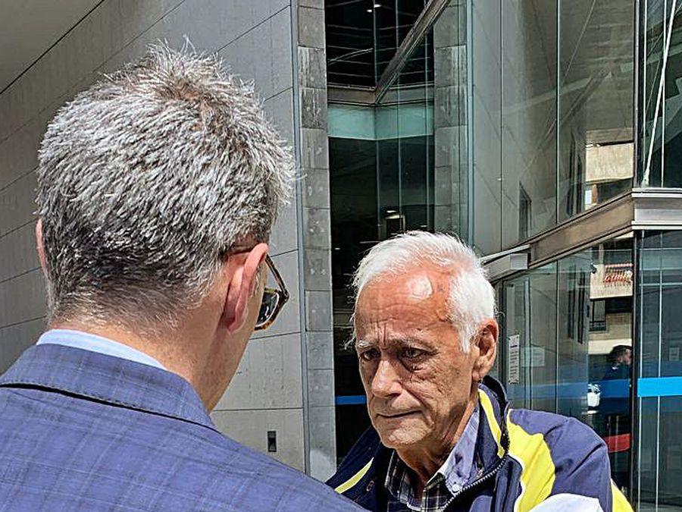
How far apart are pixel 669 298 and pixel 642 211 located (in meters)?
0.56

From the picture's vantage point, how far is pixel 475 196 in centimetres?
903

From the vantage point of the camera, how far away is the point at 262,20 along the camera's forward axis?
37.8 ft

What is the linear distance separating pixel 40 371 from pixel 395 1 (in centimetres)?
1222

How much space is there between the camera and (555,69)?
6908 millimetres

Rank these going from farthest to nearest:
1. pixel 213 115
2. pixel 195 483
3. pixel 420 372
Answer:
pixel 420 372
pixel 213 115
pixel 195 483

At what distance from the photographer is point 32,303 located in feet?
60.6

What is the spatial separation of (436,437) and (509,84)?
6.47 metres

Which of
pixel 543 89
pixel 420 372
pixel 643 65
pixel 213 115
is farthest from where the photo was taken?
pixel 543 89

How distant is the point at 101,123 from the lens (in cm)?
108

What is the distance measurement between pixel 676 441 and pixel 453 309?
3731mm

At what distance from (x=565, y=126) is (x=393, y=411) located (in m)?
5.00

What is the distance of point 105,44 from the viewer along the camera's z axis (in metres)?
15.3

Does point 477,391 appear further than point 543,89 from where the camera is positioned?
No

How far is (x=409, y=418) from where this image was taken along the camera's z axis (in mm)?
2038

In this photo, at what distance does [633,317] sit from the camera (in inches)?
206

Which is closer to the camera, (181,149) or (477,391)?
(181,149)

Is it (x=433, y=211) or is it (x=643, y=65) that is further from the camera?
(x=433, y=211)

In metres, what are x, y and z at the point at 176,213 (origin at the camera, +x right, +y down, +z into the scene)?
(-0.20, -0.05, 1.06)

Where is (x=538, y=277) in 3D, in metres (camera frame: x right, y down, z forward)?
(1.59, 0.17, 7.12)

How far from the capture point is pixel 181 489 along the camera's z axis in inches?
36.8

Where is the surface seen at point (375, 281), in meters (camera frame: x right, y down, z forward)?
(0.08, 0.06, 2.10)

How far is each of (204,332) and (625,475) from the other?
4.62 meters
